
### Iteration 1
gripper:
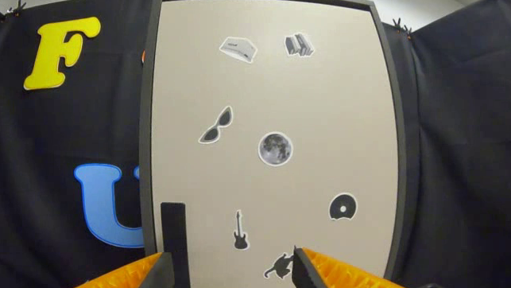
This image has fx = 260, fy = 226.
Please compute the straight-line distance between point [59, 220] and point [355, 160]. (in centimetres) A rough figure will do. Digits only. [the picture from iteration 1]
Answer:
84

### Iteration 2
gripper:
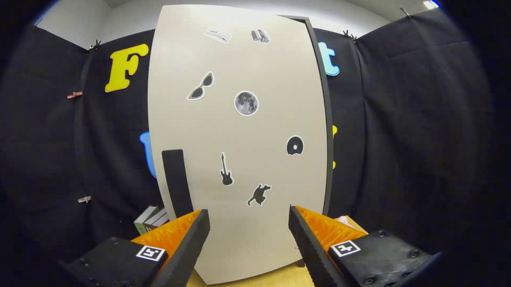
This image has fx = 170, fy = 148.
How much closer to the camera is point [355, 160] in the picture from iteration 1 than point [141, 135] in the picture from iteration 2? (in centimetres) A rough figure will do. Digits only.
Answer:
38
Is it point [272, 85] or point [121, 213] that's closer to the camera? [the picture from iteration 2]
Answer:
point [272, 85]
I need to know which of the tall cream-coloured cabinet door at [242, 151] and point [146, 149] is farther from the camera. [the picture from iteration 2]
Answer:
point [146, 149]
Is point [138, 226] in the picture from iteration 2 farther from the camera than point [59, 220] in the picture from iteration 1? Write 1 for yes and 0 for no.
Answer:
0
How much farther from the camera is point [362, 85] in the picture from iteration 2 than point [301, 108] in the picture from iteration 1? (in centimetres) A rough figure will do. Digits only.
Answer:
62
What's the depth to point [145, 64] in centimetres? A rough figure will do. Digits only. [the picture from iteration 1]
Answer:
32
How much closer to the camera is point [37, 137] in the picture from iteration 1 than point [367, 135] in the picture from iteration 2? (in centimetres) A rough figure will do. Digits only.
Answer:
37
